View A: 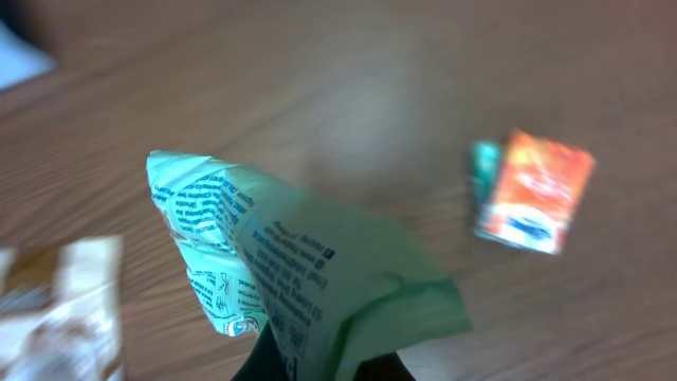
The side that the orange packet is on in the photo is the right.
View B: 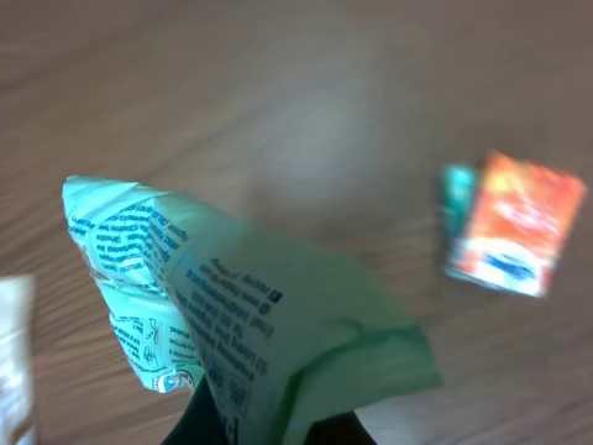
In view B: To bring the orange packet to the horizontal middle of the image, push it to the left.
